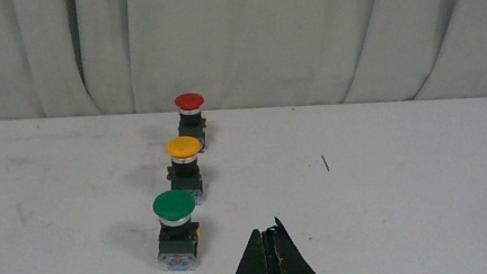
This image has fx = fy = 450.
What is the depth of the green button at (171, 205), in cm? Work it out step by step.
True size ≈ 3.6 cm
Opposite edges: (153, 205), (194, 205)
Size in pixels = 194 - 153 = 41 px
Depth = focal length * true size / size in pixels = 450 * 3.6 / 41 = 39.5 cm
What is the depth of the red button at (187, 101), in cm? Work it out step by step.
True size ≈ 3.6 cm
Opposite edges: (175, 101), (203, 101)
Size in pixels = 203 - 175 = 28 px
Depth = focal length * true size / size in pixels = 450 * 3.6 / 28 = 57.9 cm
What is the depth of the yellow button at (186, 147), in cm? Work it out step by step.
True size ≈ 3.6 cm
Opposite edges: (167, 147), (200, 147)
Size in pixels = 200 - 167 = 33 px
Depth = focal length * true size / size in pixels = 450 * 3.6 / 33 = 49.1 cm
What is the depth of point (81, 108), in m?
0.69
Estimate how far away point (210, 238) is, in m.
0.47
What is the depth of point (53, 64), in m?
0.64
